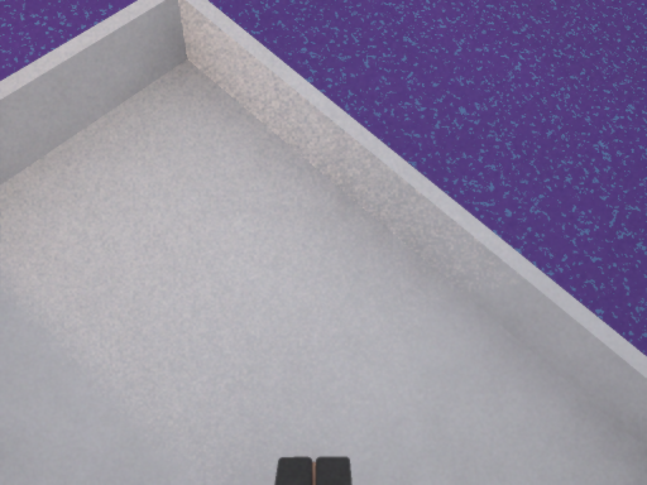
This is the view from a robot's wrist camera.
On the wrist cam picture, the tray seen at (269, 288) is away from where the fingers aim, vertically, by 3.7 centimetres up.
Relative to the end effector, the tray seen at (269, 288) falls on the left.
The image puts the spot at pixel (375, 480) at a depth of 16.4 centimetres.
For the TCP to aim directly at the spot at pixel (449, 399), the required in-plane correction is 4.6 centimetres right and 0.0 centimetres up.
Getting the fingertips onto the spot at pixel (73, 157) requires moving 9.4 centimetres left, 8.5 centimetres up and 7.7 centimetres forward.
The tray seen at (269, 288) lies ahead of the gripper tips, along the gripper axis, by 5.9 centimetres.
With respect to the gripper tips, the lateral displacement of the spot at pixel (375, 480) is 1.9 centimetres right.
